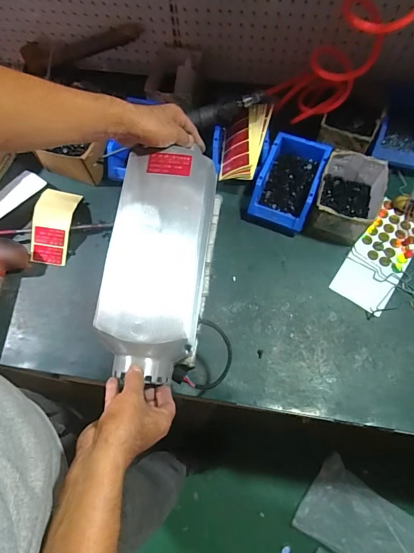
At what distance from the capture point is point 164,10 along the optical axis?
2.427 ft

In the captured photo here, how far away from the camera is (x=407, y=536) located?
3.422 ft

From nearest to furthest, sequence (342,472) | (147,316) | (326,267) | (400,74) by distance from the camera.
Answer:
(147,316) < (326,267) < (400,74) < (342,472)

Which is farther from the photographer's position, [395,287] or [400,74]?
[400,74]

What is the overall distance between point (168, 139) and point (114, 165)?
11.48 inches

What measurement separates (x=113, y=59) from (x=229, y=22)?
29.0 centimetres

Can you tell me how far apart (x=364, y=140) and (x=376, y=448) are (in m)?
0.992

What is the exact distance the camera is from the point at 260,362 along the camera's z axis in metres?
0.641

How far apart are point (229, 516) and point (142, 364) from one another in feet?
3.222

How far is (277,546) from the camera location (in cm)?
112.4

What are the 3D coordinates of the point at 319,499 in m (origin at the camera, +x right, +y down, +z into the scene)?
(0.373, 0.741, 1.162)

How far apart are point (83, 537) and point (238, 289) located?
18.56 inches

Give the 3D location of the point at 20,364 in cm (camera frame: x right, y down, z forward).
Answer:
(-34.4, 16.2, 64.4)

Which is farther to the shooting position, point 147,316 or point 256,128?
point 256,128

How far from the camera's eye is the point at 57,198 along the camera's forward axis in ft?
2.412

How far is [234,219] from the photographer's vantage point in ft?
2.453

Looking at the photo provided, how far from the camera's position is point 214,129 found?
0.723 m

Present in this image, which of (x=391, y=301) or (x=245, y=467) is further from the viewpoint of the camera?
(x=245, y=467)

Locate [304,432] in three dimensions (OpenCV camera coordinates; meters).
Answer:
(0.337, 0.536, 1.203)

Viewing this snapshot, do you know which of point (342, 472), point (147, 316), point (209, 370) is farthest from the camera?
point (342, 472)

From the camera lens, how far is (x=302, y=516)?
114.6 centimetres

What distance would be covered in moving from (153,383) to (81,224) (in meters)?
0.415

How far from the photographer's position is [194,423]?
4.054 feet
